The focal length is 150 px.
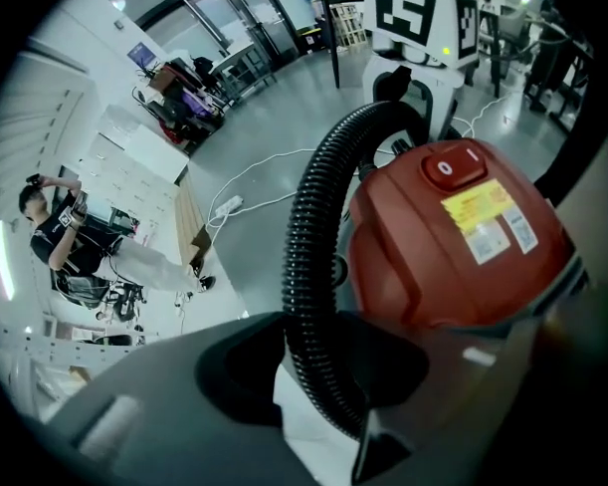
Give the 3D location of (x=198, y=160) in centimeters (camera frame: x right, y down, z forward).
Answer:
(-147.1, -111.8, 166.5)

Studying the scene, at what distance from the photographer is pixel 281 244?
64.1cm

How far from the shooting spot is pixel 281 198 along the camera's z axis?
720 mm

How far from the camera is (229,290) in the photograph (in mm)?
1129

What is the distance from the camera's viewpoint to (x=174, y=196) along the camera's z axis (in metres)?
2.219

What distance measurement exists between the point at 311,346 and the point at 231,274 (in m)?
0.739

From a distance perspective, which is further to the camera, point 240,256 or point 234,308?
point 234,308

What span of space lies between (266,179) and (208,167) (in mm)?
1056

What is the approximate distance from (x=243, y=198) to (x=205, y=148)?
1.757m

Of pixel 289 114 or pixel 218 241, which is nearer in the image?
pixel 218 241

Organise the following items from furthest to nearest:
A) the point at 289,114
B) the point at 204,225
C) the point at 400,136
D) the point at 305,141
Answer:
the point at 204,225 > the point at 289,114 > the point at 305,141 > the point at 400,136

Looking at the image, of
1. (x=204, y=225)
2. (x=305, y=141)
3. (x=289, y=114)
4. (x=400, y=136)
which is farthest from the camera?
(x=204, y=225)

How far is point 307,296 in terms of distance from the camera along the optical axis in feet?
0.290

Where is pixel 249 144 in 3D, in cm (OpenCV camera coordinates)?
(-47.6, -83.5, 109.7)

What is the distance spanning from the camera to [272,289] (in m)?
0.595

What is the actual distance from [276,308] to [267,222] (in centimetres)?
39.3

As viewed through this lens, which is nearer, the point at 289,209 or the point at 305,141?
the point at 289,209

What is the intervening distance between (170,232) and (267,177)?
2.277 meters

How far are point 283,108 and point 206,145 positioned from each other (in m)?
1.419

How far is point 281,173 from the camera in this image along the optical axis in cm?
78.3

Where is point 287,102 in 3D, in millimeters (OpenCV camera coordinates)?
(-185, -1416, 1151)

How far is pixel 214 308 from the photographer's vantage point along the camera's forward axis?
1.149 m

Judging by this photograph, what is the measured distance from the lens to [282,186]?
0.746m
